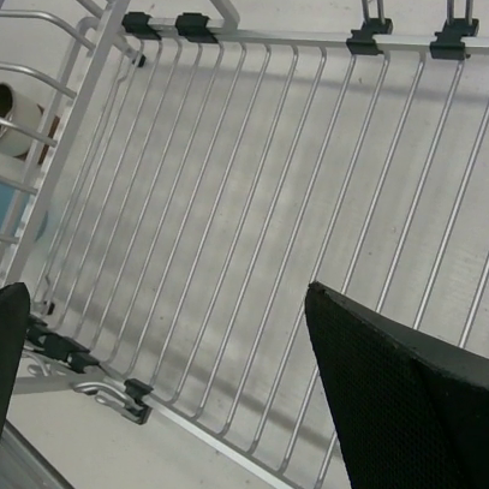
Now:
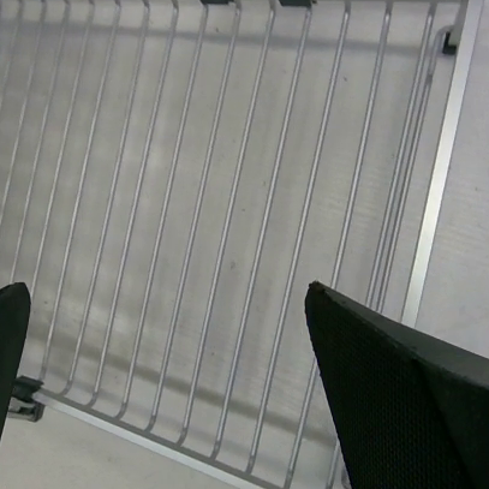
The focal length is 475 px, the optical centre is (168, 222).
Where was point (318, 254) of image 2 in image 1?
[448, 307]
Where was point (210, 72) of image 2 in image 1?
[351, 119]
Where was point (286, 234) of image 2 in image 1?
[414, 283]
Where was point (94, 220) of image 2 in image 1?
[220, 246]
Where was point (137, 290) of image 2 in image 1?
[253, 318]
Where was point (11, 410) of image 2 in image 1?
[124, 407]
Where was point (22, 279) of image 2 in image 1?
[145, 292]
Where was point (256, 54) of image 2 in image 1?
[400, 105]
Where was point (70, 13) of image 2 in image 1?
[222, 58]
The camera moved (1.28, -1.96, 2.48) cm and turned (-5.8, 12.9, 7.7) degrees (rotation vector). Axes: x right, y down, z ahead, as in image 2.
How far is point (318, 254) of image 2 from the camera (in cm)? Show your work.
Same point in image 1: (448, 307)
Lens distortion: small
Corrected for the turn = (448, 307) rotated by (5.8, -12.9, -7.7) degrees = (322, 225)
Parallax in y = 225 − 254 = -29 px
Pixels from centre = 225 − 222 = 3 px
Depth = (focal length × move down − pixels from centre × move ahead) ÷ parallax = (475 × (-1.96) − 3 × 2.48) ÷ (-29) = (-931 − 7.44) ÷ (-29) = -938.44 ÷ (-29) = 32.4 cm
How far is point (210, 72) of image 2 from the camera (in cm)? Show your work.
Same point in image 1: (351, 119)
Lens distortion: small
Corrected for the turn = (351, 119) rotated by (5.8, -12.9, -7.7) degrees = (222, 58)
Parallax in y = 58 − 72 = -14 px
Pixels from centre = 58 − 222 = -164 px
Depth = (focal length × move down − pixels from centre × move ahead) ÷ parallax = (475 × (-1.96) − (-164) × 2.48) ÷ (-14) = (-931 − (-406.72)) ÷ (-14) = -524.28 ÷ (-14) = 37.4 cm
